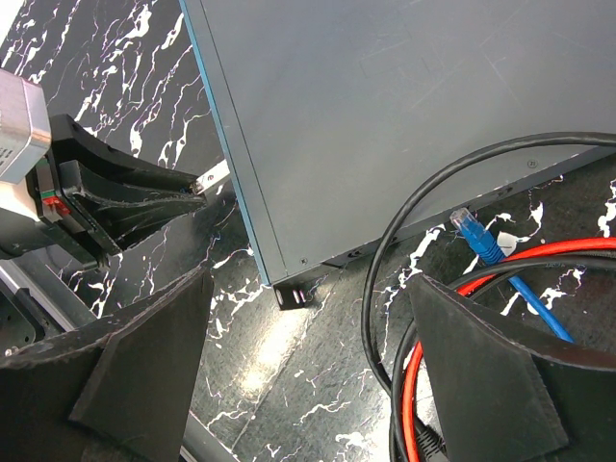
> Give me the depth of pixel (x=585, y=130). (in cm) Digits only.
21.2
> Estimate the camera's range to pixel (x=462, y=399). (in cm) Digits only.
9.8
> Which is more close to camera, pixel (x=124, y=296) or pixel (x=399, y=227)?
pixel (x=399, y=227)
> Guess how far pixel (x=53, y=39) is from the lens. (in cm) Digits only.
47.8
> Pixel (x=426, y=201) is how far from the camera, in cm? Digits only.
23.8
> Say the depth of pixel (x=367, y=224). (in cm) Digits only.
25.0
